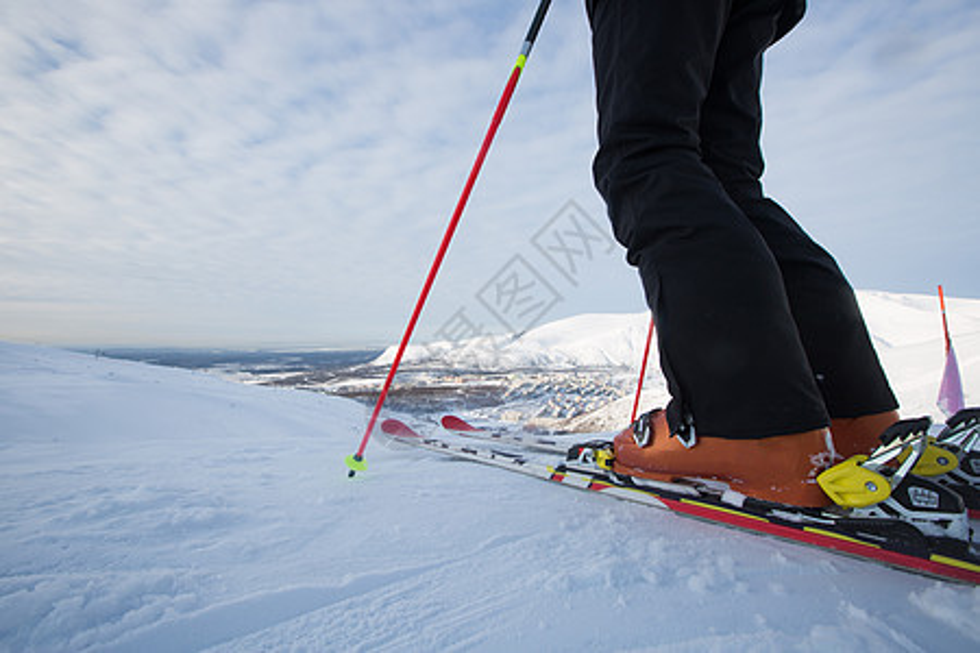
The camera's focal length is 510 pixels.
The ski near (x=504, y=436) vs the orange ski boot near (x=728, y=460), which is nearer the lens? orange ski boot
